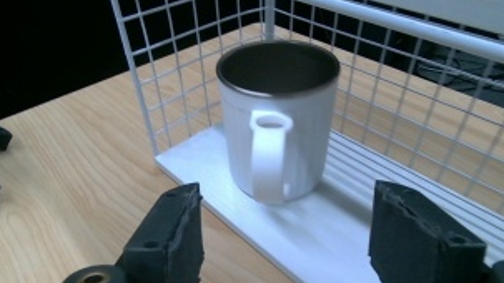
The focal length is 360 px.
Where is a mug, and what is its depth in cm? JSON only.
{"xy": [278, 74], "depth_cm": 29.8}
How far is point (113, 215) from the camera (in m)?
0.31
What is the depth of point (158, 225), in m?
0.08
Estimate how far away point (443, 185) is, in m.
0.31
